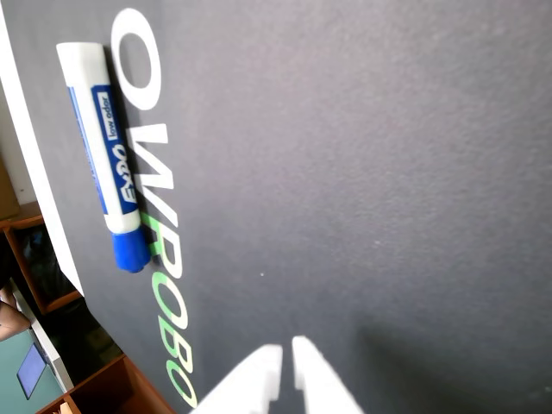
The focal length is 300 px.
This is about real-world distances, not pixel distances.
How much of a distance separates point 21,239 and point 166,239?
1627mm

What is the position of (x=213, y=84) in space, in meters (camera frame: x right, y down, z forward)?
(-0.020, -0.043, 0.100)

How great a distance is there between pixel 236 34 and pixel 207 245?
0.280 ft

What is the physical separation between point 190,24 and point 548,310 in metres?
0.123

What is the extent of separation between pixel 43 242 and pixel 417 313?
5.810 feet

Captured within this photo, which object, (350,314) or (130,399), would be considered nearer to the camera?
(350,314)

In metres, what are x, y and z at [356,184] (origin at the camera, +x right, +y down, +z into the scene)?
(0.022, -0.007, 0.079)

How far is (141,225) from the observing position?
6.75 inches

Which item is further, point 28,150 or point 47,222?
point 47,222

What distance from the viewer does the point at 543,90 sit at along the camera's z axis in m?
0.050

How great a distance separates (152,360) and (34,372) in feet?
5.999

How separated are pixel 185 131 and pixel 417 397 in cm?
12.1

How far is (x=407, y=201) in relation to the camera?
0.072 meters

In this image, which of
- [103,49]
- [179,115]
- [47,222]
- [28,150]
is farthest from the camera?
[47,222]

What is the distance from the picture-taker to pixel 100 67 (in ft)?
0.443

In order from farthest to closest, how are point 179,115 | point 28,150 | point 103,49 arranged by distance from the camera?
point 28,150, point 103,49, point 179,115

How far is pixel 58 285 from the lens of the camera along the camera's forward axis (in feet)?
4.949

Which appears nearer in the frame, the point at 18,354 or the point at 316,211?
the point at 316,211

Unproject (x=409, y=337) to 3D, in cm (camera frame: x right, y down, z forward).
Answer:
(3.8, 3.5, 8.4)

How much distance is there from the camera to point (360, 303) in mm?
91

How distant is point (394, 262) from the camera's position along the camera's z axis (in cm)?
7.9

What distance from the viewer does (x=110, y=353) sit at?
6.452ft

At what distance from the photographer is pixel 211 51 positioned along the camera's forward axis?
0.096m
